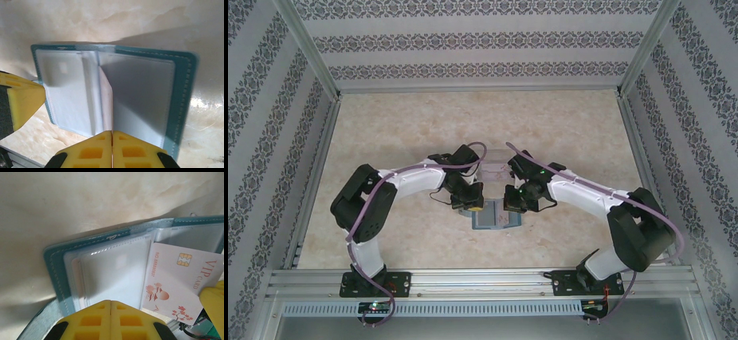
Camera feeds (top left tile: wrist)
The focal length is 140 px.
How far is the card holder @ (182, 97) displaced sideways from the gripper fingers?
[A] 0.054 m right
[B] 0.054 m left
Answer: [A] 0.054 m right
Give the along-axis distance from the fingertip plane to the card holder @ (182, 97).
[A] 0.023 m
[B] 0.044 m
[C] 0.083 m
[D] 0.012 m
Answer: [A] 0.023 m
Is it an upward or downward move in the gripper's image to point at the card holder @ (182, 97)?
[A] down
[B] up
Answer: [B] up
